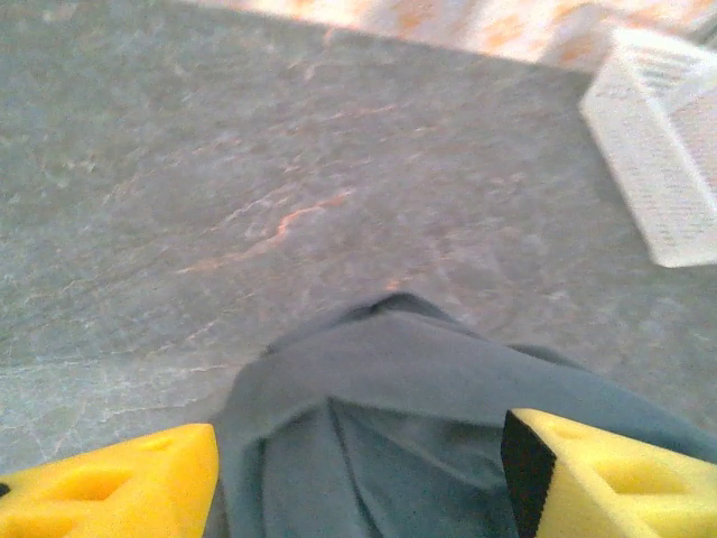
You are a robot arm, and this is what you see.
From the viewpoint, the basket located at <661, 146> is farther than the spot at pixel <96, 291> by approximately 8 inches.
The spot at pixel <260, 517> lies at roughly 10 inches from the camera.
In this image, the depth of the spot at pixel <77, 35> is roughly 16 inches.
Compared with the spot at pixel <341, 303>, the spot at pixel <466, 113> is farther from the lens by 7 inches.
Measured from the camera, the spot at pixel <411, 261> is 17 inches away.
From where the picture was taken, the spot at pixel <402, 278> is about 16 inches away.
